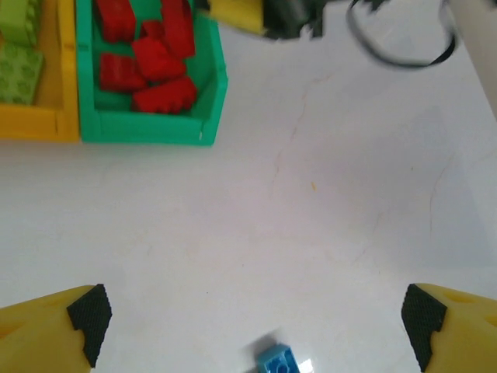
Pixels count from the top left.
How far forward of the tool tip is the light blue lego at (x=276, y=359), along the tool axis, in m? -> About 0.12 m
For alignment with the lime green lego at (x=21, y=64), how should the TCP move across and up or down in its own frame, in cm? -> 21 cm to the left, 5 cm up
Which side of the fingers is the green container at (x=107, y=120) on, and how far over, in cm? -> 12 cm to the left
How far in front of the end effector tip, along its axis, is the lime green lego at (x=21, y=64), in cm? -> About 22 cm
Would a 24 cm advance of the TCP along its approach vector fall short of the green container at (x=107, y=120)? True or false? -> False
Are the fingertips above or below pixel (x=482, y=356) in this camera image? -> Above
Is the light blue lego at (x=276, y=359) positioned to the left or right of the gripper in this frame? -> Right
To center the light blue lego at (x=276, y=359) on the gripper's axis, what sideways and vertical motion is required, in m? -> 0.02 m to the right, 0.20 m down
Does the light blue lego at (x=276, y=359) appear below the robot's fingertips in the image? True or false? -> True
